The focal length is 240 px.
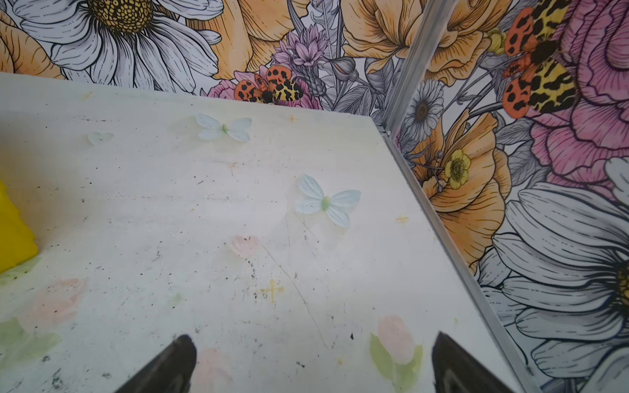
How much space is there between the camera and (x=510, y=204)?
1.121 feet

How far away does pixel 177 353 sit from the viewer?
0.079 metres

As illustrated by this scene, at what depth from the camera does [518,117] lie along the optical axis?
0.336 m

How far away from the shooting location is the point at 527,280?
31.4 cm

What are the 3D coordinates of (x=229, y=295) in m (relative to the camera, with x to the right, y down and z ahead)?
(-0.089, 0.097, 0.247)

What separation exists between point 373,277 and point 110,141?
42.4 centimetres

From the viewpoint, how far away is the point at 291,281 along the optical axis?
27.1 cm

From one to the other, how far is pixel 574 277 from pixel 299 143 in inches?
16.27

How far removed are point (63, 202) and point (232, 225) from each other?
0.634 feet

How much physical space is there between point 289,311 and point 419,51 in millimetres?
533

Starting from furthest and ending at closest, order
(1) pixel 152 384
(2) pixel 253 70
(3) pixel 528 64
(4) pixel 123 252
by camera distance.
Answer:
1. (2) pixel 253 70
2. (3) pixel 528 64
3. (4) pixel 123 252
4. (1) pixel 152 384

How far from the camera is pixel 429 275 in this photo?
31.6cm

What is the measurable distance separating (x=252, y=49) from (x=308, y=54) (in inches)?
4.49

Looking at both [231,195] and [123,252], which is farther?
[231,195]

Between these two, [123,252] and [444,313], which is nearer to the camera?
[123,252]

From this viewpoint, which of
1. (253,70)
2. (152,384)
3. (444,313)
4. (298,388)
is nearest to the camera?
(152,384)

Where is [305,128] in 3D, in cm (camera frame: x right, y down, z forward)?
(-2.0, -12.9, 50.1)

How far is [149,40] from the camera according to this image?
18.30 inches

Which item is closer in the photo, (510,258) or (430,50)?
(510,258)

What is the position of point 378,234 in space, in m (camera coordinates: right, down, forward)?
(0.092, 0.053, 0.346)

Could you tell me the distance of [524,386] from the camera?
25.1 cm

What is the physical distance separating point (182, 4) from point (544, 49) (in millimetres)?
554

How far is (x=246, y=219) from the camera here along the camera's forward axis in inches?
12.47
